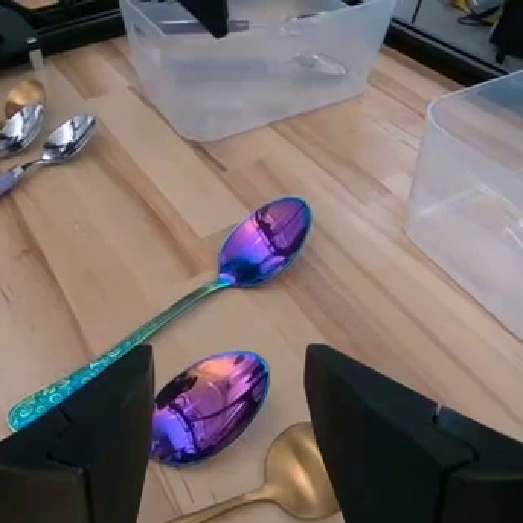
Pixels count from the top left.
From the end effector fingertips to the gold spoon at <273, 476> it is 5.0 inches.
The straight-line distance between the gripper tips and the iridescent purple-blue spoon at <209, 407> is 4.5 inches.
